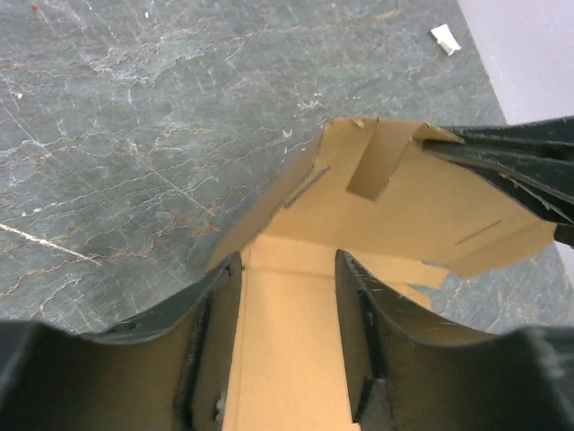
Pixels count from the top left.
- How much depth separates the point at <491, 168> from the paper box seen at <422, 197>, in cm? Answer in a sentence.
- The paper box seen at <422, 197> is more remote from the camera than the point at <491, 168> by 7.2 cm.
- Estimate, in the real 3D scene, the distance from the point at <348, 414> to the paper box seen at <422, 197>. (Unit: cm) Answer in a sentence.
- In the real scene, the point at <348, 414> and the paper box seen at <422, 197> are separated by 18.7 cm, point to point.
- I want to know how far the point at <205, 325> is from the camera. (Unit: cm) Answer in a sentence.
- The camera sees the point at <205, 325> at a depth of 8.6 cm.
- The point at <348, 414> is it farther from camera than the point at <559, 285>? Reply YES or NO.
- NO
